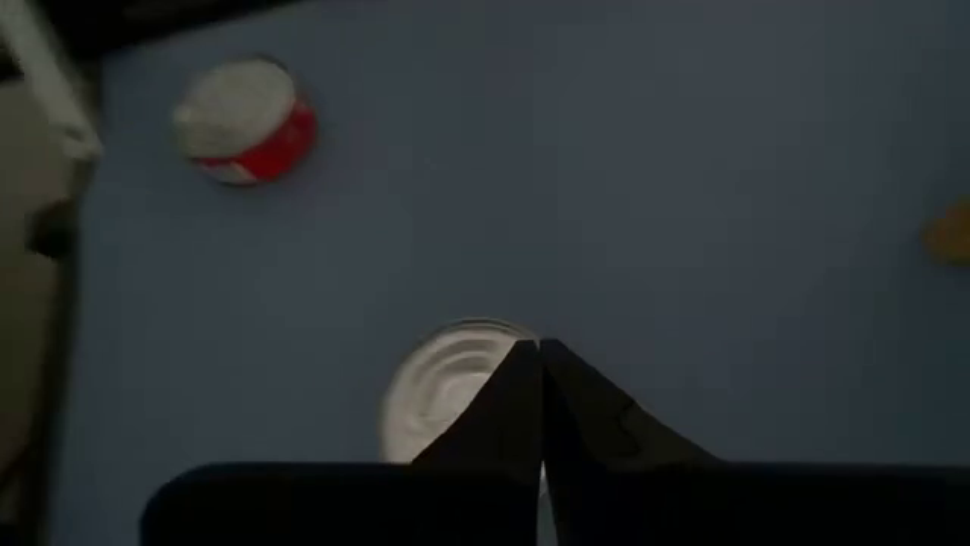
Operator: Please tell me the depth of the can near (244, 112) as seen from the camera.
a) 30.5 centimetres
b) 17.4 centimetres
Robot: a
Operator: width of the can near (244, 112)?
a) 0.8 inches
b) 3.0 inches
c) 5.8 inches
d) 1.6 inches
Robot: b
